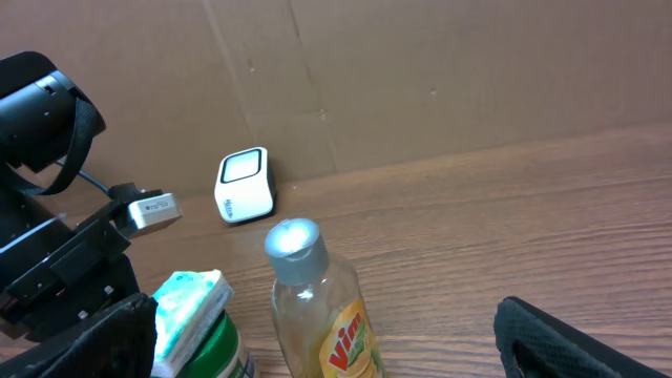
<question>Estimate how far the bottle near (320, 319) sits to the left or right of the gripper tips.</question>
<answer>Left: 0.7cm</answer>
<question>What is the projected distance from the fingertips to the bottle near (320, 319) along the approach direction?</question>
<answer>6.7cm</answer>
